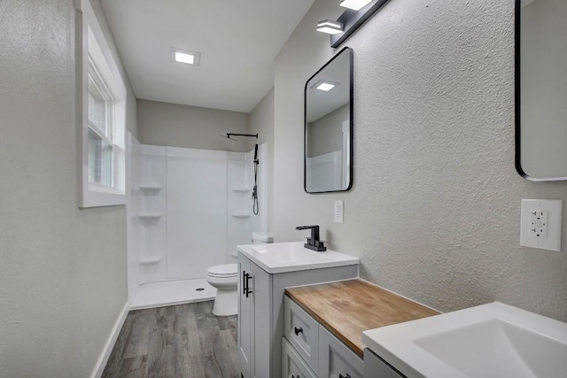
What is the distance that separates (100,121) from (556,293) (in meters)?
2.93

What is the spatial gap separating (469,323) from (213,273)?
7.84 ft

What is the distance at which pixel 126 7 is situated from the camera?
1.97 m

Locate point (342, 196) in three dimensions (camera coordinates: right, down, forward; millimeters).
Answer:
(342, 41, 1575)

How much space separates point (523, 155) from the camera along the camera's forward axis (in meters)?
0.74

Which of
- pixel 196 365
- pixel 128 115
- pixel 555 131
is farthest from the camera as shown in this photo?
pixel 128 115

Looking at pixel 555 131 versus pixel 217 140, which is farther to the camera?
pixel 217 140

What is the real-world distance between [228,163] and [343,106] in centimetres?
287

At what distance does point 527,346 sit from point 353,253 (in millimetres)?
839

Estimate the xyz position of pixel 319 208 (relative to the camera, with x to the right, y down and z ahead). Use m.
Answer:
(0.24, 0.13, 1.84)

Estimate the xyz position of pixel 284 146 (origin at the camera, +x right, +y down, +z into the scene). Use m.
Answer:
(0.01, -0.38, 2.43)

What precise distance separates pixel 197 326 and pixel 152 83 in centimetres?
277

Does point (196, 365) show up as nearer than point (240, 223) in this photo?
Yes

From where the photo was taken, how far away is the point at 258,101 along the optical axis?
12.6 ft

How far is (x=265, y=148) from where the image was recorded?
11.5 feet

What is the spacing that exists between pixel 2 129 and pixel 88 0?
3.97 ft

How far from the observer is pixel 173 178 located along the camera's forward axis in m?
3.88

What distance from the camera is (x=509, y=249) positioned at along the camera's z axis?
0.77 metres

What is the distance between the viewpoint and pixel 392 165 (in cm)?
121

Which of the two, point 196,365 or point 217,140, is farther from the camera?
point 217,140

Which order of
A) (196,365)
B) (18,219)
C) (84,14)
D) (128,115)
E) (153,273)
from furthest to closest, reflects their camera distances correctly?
(153,273)
(128,115)
(196,365)
(84,14)
(18,219)

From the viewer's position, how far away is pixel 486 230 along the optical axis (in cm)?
83

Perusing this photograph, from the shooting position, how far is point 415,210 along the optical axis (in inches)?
42.8
